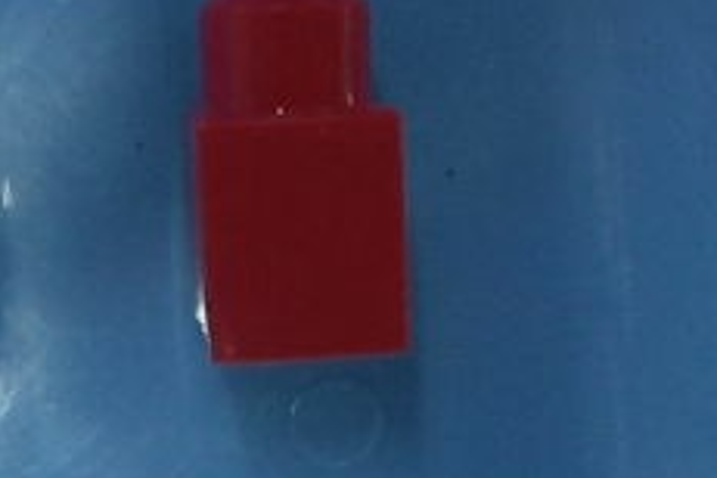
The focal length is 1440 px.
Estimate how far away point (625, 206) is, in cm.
24.8
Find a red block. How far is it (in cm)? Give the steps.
Position in the image: (302, 212)
Opposite edges: (196, 173), (401, 164)
Apparent size = sqrt((401 - 196)^2 + (173 - 164)^2) = 205 px
Real size ≈ 3.0 cm
Depth = focal length * real size / apparent size = 1440 * 3.0 / 205 = 21.1 cm
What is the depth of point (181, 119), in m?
0.240
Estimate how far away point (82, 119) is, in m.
0.239
